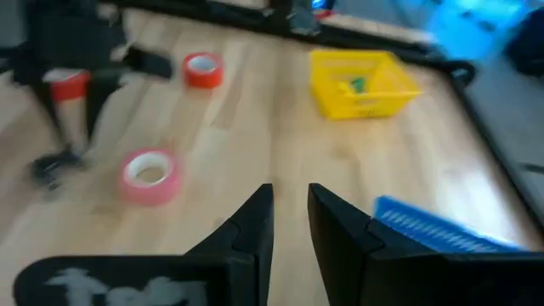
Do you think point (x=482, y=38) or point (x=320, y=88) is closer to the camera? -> point (x=320, y=88)
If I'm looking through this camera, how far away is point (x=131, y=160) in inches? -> 11.3 inches
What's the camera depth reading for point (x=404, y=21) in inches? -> 107.0 inches
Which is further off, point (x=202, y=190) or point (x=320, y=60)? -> point (x=320, y=60)
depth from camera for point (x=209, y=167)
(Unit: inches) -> 13.0 inches
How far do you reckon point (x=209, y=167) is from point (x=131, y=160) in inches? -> 3.3 inches
